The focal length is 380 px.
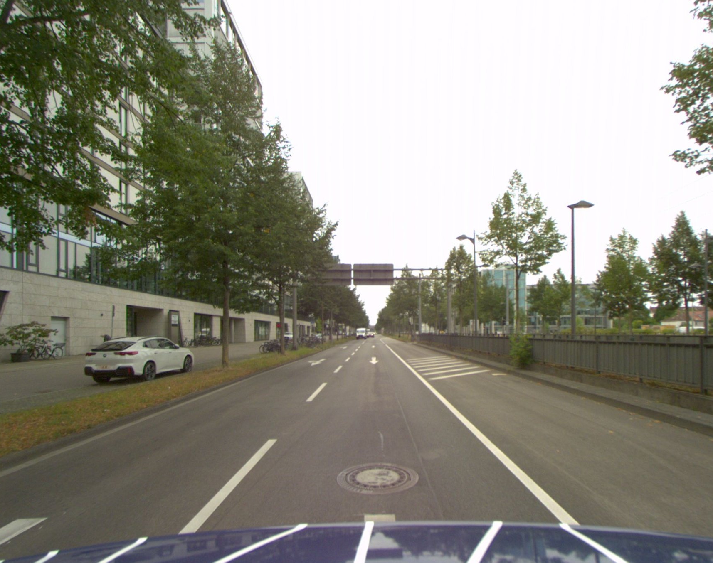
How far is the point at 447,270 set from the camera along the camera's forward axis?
26.2 metres

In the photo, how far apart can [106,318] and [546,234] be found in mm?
28423

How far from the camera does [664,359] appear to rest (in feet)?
21.3

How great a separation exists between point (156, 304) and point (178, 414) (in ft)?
95.0

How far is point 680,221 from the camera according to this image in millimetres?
34126

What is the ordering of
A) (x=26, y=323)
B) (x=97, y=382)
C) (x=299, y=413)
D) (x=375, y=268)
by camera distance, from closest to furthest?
1. (x=299, y=413)
2. (x=97, y=382)
3. (x=26, y=323)
4. (x=375, y=268)

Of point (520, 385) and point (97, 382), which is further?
point (97, 382)

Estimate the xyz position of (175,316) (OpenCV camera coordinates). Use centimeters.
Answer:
(-1653, 339, 3533)

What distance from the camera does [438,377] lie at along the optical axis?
40.7 ft

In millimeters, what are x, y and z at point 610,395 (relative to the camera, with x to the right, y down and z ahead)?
(5431, 2425, 7599)

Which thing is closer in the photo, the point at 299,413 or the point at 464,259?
the point at 299,413

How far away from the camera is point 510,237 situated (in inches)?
594

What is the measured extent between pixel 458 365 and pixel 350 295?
47.8m

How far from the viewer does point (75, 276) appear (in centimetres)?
2529

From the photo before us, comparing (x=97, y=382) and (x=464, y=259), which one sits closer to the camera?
(x=97, y=382)

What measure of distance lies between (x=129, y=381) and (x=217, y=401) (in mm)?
6901

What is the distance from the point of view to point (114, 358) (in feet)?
40.1

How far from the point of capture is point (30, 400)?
1038cm

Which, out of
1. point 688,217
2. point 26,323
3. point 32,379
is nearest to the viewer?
point 32,379

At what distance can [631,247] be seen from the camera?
82.4ft

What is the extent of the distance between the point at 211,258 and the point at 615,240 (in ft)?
81.8

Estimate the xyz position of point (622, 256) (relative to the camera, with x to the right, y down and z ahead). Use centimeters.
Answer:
(1733, -156, 2439)

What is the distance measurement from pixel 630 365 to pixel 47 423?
11.3m
